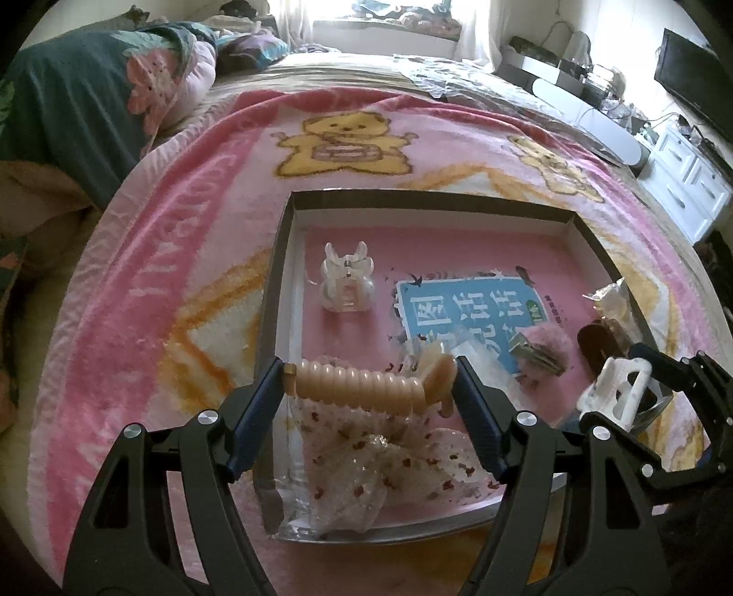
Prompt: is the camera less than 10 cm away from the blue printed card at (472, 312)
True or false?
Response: false

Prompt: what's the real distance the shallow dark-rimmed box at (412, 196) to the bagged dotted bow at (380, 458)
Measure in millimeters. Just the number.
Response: 196

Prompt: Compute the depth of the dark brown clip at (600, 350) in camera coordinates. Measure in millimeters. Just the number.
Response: 163

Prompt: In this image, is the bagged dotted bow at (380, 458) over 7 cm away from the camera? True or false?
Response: true

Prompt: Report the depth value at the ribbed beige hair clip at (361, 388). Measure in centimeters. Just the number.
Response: 11.3

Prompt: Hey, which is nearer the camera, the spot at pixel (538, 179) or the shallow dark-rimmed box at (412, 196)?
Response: shallow dark-rimmed box at (412, 196)

